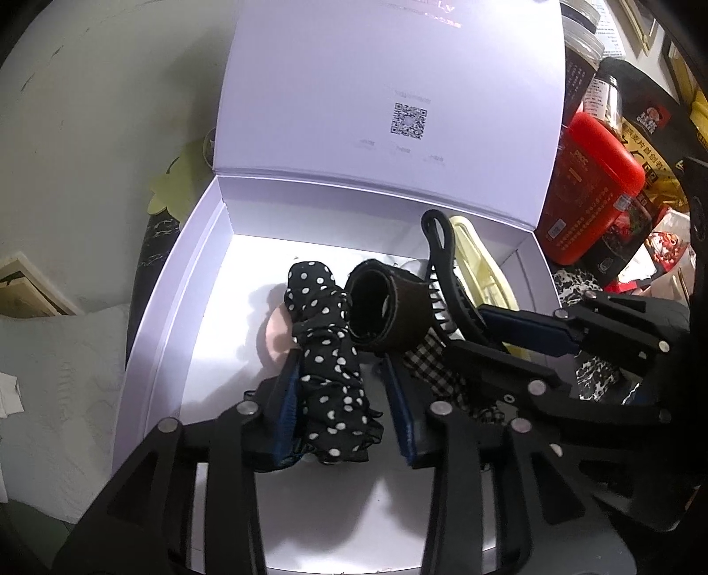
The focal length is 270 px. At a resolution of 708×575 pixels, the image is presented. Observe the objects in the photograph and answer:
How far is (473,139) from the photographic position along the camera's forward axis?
135mm

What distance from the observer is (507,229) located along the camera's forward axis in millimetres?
164

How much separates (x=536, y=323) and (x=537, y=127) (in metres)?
0.130

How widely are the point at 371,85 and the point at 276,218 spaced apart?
10.4 cm

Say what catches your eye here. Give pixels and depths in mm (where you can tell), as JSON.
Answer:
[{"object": "brown velcro hair roller", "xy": [387, 310]}, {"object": "polka-dot scrunchie", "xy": [330, 354], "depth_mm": 108}, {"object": "open white box", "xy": [177, 283]}]

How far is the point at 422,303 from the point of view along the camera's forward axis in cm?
13.2

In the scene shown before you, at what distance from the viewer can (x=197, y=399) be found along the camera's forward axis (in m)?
0.134

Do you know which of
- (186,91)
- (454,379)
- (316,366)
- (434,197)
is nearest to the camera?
(316,366)

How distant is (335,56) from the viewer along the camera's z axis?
0.113 meters

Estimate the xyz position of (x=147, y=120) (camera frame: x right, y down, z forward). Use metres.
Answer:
(-0.220, -0.182, 0.201)

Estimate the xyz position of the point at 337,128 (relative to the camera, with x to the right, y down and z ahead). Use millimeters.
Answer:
(-4, -86, 134)

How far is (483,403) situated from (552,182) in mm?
231

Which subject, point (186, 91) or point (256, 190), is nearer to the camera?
point (256, 190)

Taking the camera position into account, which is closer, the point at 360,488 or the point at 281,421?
the point at 281,421

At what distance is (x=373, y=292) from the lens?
137mm

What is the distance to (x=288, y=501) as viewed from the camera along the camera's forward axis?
0.354 feet

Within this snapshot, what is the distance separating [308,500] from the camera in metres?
0.110

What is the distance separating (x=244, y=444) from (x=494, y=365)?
103 mm
